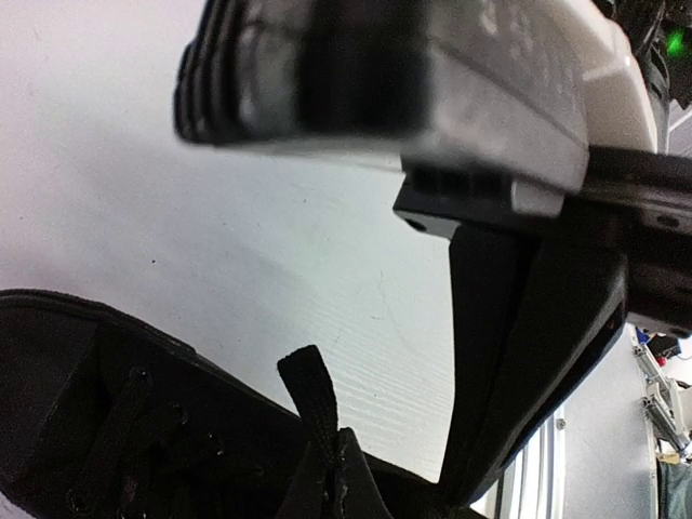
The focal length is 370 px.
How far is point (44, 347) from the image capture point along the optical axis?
0.088 m

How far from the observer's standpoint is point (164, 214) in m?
0.184

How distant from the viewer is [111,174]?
0.174 meters

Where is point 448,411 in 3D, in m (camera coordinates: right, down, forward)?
(0.077, 0.110, 0.232)

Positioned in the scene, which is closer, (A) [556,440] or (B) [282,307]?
(B) [282,307]

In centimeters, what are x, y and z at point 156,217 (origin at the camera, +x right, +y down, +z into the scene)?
(-9.6, -1.9, 18.0)

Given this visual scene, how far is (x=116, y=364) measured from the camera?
0.336 feet

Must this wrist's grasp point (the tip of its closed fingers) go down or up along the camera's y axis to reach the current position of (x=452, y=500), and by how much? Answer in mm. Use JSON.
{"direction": "down", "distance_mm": 19}

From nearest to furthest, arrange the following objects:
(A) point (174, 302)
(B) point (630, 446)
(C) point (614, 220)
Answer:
(C) point (614, 220) → (A) point (174, 302) → (B) point (630, 446)

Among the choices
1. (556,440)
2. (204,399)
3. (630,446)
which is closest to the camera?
(204,399)

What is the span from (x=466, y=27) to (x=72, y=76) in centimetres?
26.4

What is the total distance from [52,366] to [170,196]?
124mm

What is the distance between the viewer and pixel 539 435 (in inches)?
10.21

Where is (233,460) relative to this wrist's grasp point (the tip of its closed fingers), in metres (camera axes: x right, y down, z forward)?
(-0.035, 0.017, 0.012)

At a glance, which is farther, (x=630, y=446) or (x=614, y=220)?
(x=630, y=446)

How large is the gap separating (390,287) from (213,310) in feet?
0.422

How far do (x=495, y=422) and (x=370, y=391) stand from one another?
0.439 feet

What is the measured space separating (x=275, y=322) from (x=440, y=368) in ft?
0.421

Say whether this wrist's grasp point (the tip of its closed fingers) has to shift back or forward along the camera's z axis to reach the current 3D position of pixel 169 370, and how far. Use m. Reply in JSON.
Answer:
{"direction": "forward", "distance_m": 0.024}

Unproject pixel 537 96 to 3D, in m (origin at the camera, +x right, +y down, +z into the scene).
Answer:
(0.020, -0.016, 0.031)

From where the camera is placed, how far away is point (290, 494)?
62 mm

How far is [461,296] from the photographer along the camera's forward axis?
0.089m

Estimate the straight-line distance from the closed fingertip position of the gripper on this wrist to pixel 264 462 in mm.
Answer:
40

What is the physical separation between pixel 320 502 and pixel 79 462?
0.249 feet

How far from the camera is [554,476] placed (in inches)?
9.56

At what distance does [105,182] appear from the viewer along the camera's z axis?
0.557 ft

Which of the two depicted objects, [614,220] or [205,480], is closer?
[614,220]
